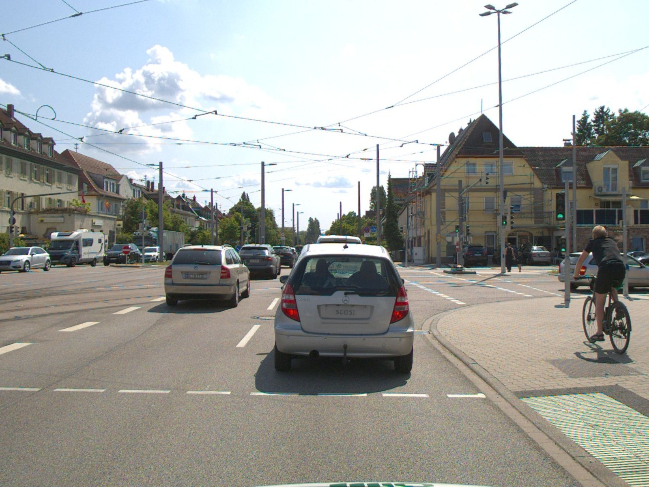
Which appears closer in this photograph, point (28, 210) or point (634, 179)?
point (634, 179)

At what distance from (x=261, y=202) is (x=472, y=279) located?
32.7 metres

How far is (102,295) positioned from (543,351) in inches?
555

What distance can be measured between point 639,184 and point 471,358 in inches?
2126

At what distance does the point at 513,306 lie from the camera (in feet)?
56.6

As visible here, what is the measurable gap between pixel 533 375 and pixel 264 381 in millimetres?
3237

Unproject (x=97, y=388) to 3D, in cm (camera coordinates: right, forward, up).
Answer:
(-248, 729, -152)

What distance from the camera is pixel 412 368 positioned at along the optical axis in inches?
307

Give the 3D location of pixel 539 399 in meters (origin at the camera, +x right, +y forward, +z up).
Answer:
(2.26, 6.80, -1.56)

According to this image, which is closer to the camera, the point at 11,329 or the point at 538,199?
the point at 11,329

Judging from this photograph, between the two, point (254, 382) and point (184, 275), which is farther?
point (184, 275)

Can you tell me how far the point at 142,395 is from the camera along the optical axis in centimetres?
685

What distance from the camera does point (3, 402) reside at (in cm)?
645

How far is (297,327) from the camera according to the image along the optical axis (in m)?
7.56

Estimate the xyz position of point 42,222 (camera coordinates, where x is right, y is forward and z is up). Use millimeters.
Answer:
(-28123, 66318, 2011)

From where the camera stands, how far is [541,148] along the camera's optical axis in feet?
196

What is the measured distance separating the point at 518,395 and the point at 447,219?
5064 centimetres

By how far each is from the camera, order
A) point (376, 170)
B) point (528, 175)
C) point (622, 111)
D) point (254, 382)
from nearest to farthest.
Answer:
point (254, 382), point (528, 175), point (376, 170), point (622, 111)

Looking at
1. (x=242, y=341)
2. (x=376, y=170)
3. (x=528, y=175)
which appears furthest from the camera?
(x=376, y=170)

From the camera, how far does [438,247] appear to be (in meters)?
51.6

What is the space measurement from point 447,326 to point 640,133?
7128 cm

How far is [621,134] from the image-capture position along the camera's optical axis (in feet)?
237

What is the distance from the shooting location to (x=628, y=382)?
7252 millimetres
